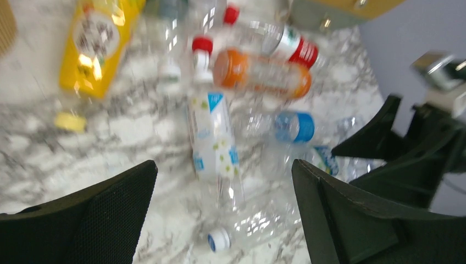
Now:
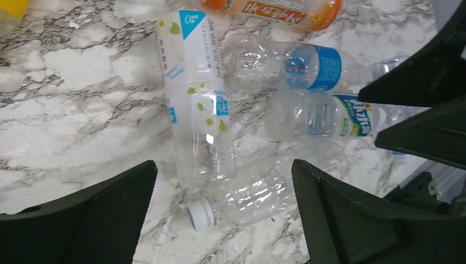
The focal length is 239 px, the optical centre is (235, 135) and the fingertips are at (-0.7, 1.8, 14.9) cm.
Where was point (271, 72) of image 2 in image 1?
[264, 130]
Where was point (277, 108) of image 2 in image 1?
[270, 156]
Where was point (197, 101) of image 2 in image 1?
[219, 154]
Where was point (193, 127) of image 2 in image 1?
[216, 173]
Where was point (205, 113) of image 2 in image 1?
[225, 162]
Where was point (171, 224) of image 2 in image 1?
[193, 250]
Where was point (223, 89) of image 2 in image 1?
[235, 144]
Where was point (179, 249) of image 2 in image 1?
out of view
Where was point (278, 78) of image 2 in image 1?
[269, 134]
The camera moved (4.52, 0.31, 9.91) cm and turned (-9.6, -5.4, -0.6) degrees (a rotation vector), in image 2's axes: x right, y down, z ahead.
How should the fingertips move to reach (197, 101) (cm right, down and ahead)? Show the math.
In image 1: (219, 154)
Lens distortion: small
With the camera's turn undone = (219, 154) rotated by (9.6, 5.4, 0.6) degrees = (242, 114)
Disparity in x = 242 - 197 = 45 px
Pixels from centre = 242 - 235 = 7 px
Depth = (focal length * move right - pixels from centre * move ahead) / disparity = (239 * 4.52 - 7 * 9.91) / 45 = (1080.28 - 69.37) / 45 = 1010.91 / 45 = 22.5 cm
Right of the camera = (x - centre x) * depth / focal length = (197 - 235) * 22.5 / 239 = -3.6 cm
Down from the camera = (y - centre y) * depth / focal length = (101 - 135) * 22.5 / 239 = -3.2 cm
From the fingertips = (right, down, depth) - fingertips = (-3.6, -3.2, 22.5) - (-0.7, 1.8, 14.9) = (-2.9, -5.0, 7.6) cm
Would the fingertips close on that exact spot? no
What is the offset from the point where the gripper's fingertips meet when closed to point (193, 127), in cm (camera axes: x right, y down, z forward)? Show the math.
In image 1: (216, 173)
Lens distortion: small
With the camera's turn undone = (216, 173) rotated by (9.6, 5.4, 0.6) degrees = (239, 132)
Disparity in x = 239 - 193 = 46 px
Pixels from centre = 239 - 235 = 4 px
Depth = (focal length * move right - pixels from centre * move ahead) / disparity = (239 * 4.52 - 4 * 9.91) / 46 = (1080.28 - 39.64) / 46 = 1040.64 / 46 = 22.6 cm
Right of the camera = (x - centre x) * depth / focal length = (193 - 235) * 22.6 / 239 = -4.0 cm
Down from the camera = (y - centre y) * depth / focal length = (127 - 135) * 22.6 / 239 = -0.8 cm
From the fingertips = (right, down, depth) - fingertips = (-4.0, -0.8, 22.6) - (-0.7, 1.8, 14.9) = (-3.3, -2.6, 7.7) cm
Would the fingertips close on that exact spot? no
